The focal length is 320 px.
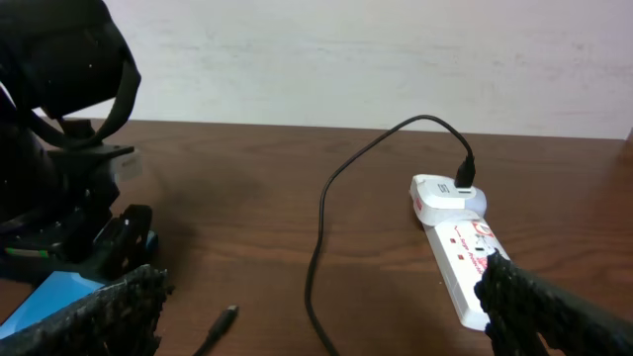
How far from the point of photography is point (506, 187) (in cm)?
44.2

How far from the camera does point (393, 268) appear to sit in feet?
1.032

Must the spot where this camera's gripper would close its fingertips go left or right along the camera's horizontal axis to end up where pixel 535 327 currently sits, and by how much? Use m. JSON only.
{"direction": "right", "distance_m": 0.051}

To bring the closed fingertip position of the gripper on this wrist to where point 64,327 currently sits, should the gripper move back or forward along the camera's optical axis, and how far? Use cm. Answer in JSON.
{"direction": "back", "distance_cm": 3.1}

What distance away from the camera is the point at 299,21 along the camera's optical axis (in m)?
0.522

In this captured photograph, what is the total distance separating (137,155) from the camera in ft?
0.986

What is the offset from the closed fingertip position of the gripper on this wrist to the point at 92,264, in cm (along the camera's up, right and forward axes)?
(-2.4, -14.7, 11.6)

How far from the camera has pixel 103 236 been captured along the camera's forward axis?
229 millimetres

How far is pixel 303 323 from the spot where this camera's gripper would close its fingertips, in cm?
18.9

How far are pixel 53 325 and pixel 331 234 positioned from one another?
0.998 feet

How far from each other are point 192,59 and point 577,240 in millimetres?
610

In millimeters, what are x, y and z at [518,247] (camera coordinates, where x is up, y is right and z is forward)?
(-76, 219, 340)

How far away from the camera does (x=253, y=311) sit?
27.2cm

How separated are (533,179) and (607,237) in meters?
0.124

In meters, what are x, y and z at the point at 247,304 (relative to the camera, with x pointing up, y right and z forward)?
(-0.111, -0.057, 0.279)

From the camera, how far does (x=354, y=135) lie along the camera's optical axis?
0.584 meters

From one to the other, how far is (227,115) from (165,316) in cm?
41.8

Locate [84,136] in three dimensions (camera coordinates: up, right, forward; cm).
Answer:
(3.0, -17.5, 24.3)

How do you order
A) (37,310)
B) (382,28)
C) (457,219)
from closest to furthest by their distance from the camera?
(37,310)
(457,219)
(382,28)

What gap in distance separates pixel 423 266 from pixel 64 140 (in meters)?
0.325

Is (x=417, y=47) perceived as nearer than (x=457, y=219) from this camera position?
No

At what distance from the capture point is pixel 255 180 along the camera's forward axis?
0.450m

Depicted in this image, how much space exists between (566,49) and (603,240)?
343mm

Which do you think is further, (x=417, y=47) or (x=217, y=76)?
(x=217, y=76)

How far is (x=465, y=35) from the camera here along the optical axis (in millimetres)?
521

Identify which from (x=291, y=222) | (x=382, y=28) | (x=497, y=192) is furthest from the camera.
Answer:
(x=382, y=28)
